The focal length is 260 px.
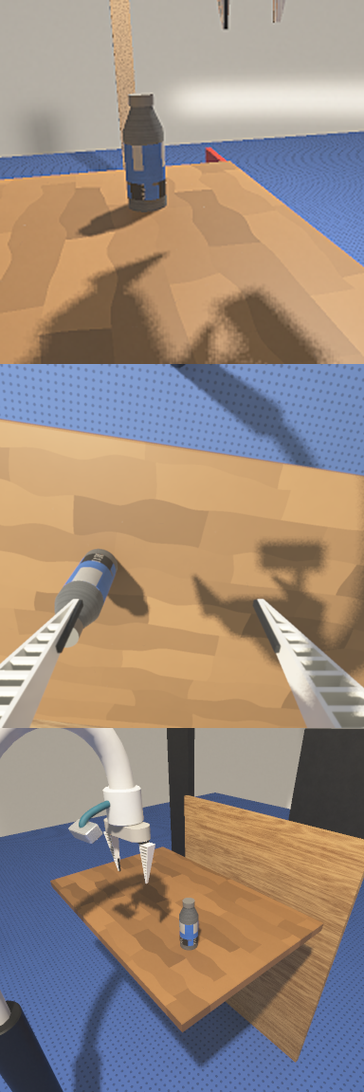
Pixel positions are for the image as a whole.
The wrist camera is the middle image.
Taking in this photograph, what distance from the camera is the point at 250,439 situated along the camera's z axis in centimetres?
115.1

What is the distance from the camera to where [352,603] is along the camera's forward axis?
0.40m

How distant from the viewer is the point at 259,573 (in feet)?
1.24

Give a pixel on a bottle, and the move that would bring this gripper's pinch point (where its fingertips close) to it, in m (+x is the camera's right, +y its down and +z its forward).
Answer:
(88, 588), offset (-0.091, 0.014, 0.125)

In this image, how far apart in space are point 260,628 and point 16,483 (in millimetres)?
403

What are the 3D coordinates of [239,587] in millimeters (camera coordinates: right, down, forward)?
(83, 60, 385)

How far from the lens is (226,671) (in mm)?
454

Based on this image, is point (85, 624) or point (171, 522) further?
point (171, 522)

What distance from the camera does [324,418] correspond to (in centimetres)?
113.0

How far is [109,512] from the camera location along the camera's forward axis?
332 mm

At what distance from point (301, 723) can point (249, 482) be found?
0.48m

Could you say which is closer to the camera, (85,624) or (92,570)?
(85,624)

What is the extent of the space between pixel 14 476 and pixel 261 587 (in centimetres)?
36.2

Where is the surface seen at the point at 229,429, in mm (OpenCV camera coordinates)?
(202, -499, 1131)

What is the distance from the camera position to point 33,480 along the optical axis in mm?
312

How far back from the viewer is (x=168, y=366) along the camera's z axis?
3.373 feet

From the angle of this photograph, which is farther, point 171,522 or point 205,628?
point 205,628

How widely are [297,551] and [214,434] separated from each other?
0.92 m
